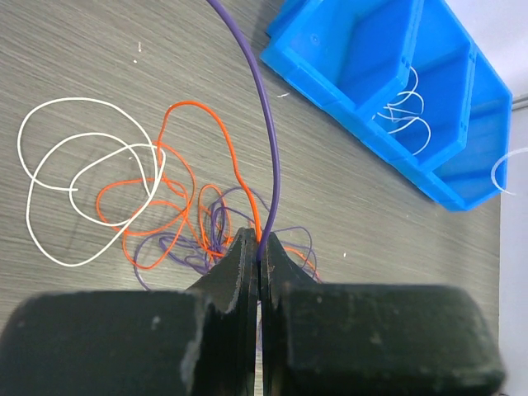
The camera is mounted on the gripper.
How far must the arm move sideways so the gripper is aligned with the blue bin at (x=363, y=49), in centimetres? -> Roughly 15.4 cm right.
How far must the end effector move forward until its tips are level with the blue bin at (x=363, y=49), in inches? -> Looks like 15.7 in.
